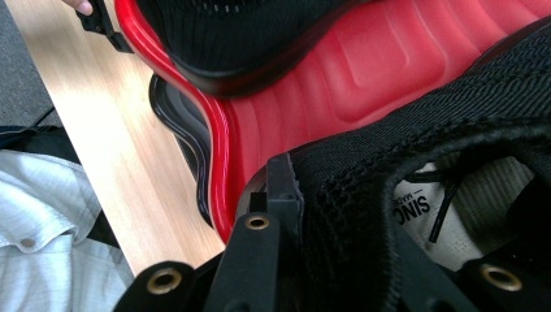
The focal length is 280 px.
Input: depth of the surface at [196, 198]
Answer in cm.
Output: The surface at [196, 198] sits about 40 centimeters away.
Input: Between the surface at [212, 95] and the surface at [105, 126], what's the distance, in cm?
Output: Roughly 36 centimeters.
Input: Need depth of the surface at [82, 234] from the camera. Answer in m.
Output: Roughly 0.46 meters from the viewpoint.
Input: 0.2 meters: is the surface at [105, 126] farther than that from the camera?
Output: yes
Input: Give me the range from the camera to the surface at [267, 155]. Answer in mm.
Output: It's about 213 millimeters away.
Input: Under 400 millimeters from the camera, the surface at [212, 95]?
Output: yes
